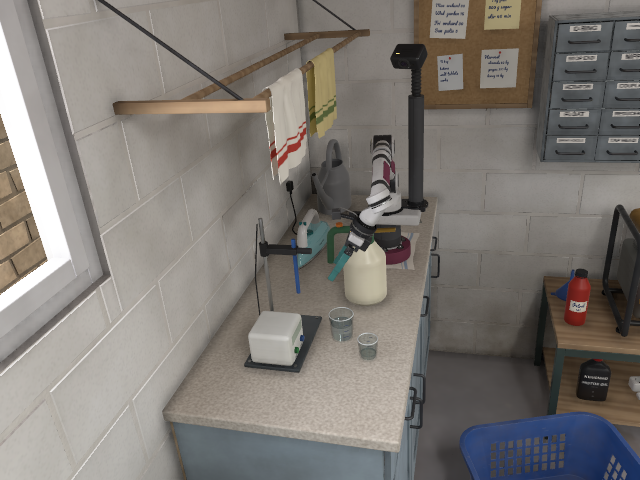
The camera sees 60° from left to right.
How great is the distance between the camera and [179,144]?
1434 millimetres

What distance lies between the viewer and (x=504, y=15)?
215.3cm

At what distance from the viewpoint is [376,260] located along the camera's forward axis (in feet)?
5.597

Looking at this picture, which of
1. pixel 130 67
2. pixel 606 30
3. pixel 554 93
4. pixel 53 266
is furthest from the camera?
pixel 554 93

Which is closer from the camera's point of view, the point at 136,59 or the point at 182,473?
the point at 136,59

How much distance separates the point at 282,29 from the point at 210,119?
0.765 meters

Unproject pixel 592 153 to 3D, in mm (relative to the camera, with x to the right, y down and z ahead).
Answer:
(1035, -329, 2113)

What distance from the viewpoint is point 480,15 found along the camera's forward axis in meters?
2.173

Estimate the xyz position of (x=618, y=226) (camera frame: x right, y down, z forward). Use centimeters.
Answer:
(129.7, -5.9, 241.8)

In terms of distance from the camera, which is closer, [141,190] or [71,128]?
[71,128]

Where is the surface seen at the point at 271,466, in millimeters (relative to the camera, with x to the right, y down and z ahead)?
(-123, 574, 1410)

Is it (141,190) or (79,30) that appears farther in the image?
(141,190)

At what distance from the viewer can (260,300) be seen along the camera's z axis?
1845 mm

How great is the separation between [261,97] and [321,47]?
1.365 m

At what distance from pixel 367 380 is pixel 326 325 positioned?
0.280 m

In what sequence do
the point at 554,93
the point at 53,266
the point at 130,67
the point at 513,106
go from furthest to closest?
the point at 513,106
the point at 554,93
the point at 130,67
the point at 53,266

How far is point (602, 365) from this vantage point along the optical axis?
2.289 meters

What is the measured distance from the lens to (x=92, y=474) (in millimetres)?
1146

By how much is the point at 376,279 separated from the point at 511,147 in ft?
3.456

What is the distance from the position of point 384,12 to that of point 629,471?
193.9cm

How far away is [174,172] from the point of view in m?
1.416

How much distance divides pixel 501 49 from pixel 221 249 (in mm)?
1382

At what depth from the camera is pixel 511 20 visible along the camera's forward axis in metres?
2.153
